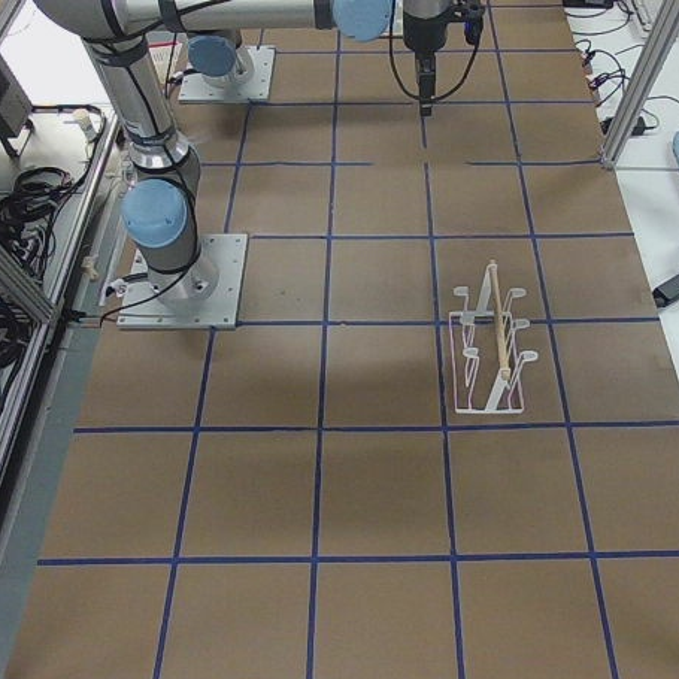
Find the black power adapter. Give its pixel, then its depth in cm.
(664, 294), 128.4 cm
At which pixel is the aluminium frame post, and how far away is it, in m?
(664, 32), 1.103 m
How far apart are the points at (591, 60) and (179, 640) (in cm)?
188.6
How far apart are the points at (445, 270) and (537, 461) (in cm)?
47.2
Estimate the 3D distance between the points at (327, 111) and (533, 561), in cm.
124.8
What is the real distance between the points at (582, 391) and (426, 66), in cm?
66.9
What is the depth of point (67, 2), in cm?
68.6
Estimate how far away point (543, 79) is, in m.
1.595
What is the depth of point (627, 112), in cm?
126.7
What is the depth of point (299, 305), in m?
1.208
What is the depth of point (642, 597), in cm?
91.3
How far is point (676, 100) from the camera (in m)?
1.661
